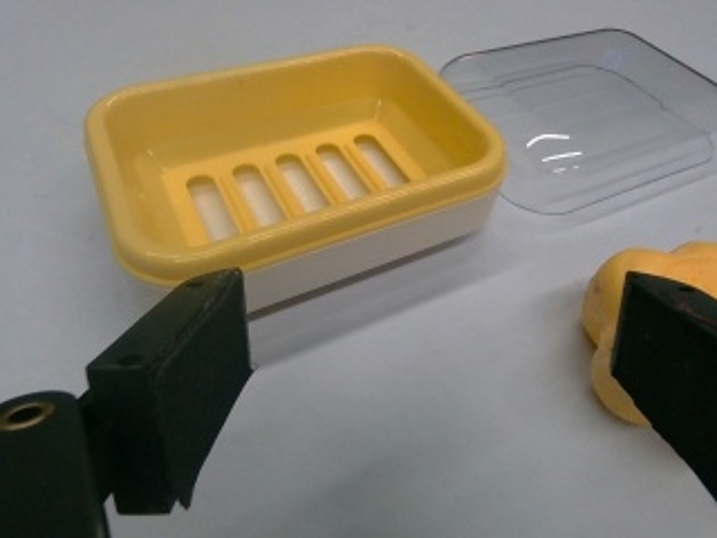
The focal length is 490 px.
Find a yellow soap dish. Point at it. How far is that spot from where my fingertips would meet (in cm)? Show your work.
Where the fingertips would meet: at (424, 301), depth ≈ 11.4 cm
Yellow soap dish: at (294, 169), depth ≈ 19.7 cm
Ahead = object depth − fingertip depth = 19.7 − 11.4 = 8.3 cm
Right of the fingertips ≈ -4.6 cm
Down from the fingertips ≈ -4.8 cm
Distance = √(ahead² + right² + down²) = √(8.3² + (-4.6)² + (-4.8)²) = 10.6 cm
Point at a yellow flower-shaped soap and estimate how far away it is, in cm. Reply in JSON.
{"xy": [709, 265], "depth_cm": 14.2}
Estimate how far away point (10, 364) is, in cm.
14.1
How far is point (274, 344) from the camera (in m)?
0.153
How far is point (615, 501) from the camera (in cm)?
13.1
